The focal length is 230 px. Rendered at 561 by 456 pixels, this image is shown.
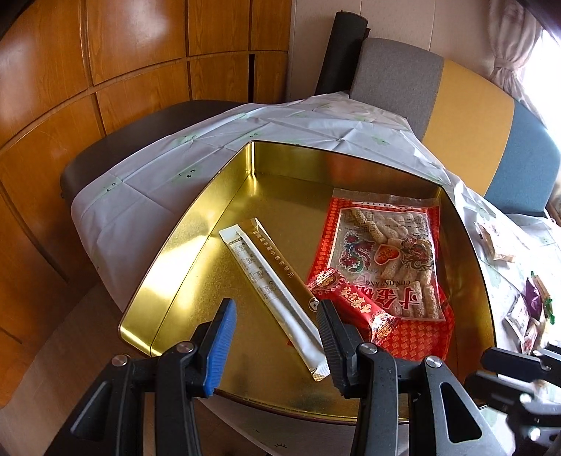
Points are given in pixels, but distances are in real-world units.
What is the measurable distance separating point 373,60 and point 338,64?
18.9cm

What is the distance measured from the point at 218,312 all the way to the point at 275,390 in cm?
8.4

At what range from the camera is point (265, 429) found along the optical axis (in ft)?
0.382

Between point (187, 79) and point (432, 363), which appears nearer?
point (432, 363)

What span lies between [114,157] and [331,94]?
0.828m

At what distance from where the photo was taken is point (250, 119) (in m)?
0.487

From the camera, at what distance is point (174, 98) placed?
694 mm

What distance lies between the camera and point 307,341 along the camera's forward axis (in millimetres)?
145

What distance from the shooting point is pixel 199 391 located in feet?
0.187

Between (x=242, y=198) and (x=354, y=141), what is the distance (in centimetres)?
28.6

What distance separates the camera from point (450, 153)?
2.391ft

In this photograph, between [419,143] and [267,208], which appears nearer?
[267,208]

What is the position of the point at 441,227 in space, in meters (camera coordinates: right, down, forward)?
(0.208, -0.004, 0.240)

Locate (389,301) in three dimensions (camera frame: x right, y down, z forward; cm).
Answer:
(9.4, 6.1, 17.0)

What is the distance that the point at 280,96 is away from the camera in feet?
4.130

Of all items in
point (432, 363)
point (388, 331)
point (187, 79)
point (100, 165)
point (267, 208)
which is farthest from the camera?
point (187, 79)

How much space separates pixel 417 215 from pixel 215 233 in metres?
0.228

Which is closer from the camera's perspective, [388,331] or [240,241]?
[388,331]

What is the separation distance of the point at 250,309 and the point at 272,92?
132.7cm

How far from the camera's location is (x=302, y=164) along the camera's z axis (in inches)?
11.61

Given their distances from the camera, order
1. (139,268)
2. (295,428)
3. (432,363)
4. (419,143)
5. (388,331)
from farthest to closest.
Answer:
1. (419,143)
2. (139,268)
3. (388,331)
4. (295,428)
5. (432,363)

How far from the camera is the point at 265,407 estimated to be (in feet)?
0.282

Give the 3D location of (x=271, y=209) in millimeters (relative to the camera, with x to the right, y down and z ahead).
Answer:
(-11, -21, 266)
